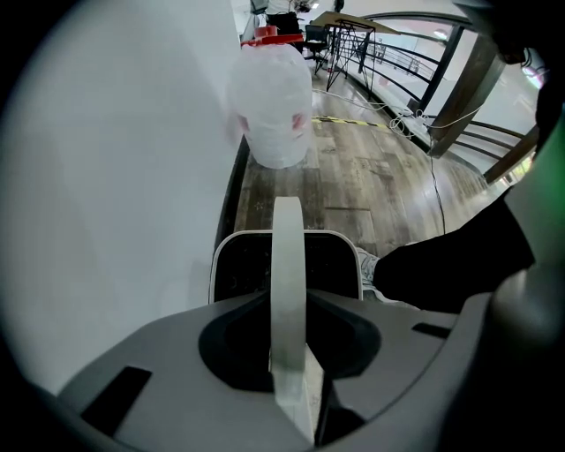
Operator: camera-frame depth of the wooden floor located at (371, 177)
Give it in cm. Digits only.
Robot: 55.9
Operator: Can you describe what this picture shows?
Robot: A wide-angle view past a grey gripper shows a dark container with a pale rim on a wood-look floor, with a whitish plastic-covered bin by a white wall, a person's leg and a curved railing nearby.
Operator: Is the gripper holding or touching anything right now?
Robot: A long, pale strip-like object appears upright at the gripper, but it's unclear whether it is being held or is part of the gripper.
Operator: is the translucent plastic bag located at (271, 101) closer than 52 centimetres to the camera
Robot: Yes
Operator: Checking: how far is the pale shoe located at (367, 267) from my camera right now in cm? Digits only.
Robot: 36.4
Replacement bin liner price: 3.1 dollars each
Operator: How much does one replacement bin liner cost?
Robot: 3.1 dollars
